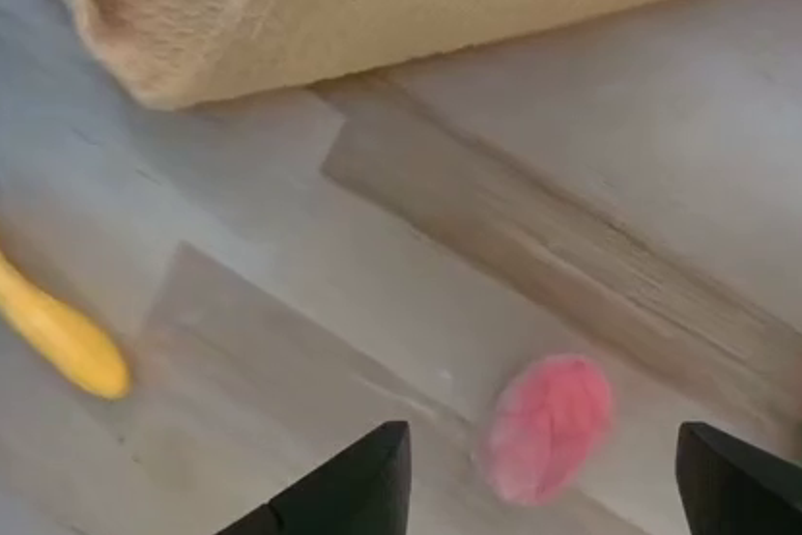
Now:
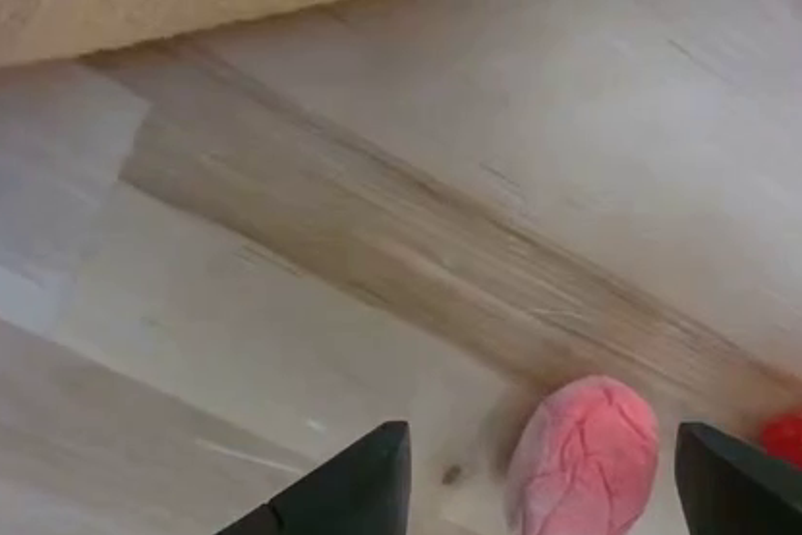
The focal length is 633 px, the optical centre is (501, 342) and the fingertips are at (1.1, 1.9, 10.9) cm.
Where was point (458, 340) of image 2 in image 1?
[560, 312]
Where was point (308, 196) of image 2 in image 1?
[453, 190]
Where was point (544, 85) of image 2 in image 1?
[649, 106]
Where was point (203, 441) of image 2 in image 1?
[359, 377]
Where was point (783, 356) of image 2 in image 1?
out of view
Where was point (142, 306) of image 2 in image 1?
[324, 267]
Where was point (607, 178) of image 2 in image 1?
[697, 185]
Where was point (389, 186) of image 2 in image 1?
[515, 184]
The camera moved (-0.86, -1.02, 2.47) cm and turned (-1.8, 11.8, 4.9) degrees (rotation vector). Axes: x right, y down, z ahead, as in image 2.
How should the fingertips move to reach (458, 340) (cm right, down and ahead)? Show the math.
Same point in image 1: (560, 312)
Lens distortion: small
With the camera's turn undone = (560, 312) rotated by (1.8, -11.8, -4.9) degrees = (426, 293)
Shift in y = 293 - 340 = -47 px
Pixels from centre = 293 - 342 = -49 px
Depth = (focal length * move down - pixels from centre * move ahead) / shift = (633 * (-1.02) - (-49) * 2.47) / (-47) = (-645.66 - (-121.03)) / (-47) = -524.63 / (-47) = 11.2 cm
Right of the camera = (x - centre x) * depth / focal length = (458 - 501) * 11.2 / 633 = -0.8 cm
Down from the camera = (y - centre y) * depth / focal length = (340 - 342) * 11.2 / 633 = 0.0 cm
From the fingertips = (right, down, depth) - fingertips = (-0.8, 0.0, 11.2) - (1.1, 1.9, 10.9) = (-1.9, -1.9, 0.3) cm
Between the fingers? maybe
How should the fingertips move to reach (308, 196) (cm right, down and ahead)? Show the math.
Same point in image 1: (453, 190)
Lens distortion: small
With the camera's turn undone = (453, 190) rotated by (1.8, -11.8, -4.9) degrees = (302, 173)
Shift in y = 173 - 196 = -23 px
Pixels from centre = 173 - 342 = -169 px
Depth = (focal length * move down - pixels from centre * move ahead) / shift = (633 * (-1.02) - (-169) * 2.47) / (-23) = (-645.66 - (-417.43)) / (-23) = -228.23 / (-23) = 9.9 cm
Right of the camera = (x - centre x) * depth / focal length = (308 - 501) * 9.9 / 633 = -3.0 cm
Down from the camera = (y - centre y) * depth / focal length = (196 - 342) * 9.9 / 633 = -2.3 cm
From the fingertips = (right, down, depth) - fingertips = (-3.0, -2.3, 9.9) - (1.1, 1.9, 10.9) = (-4.1, -4.2, -1.0) cm
Between the fingers? no
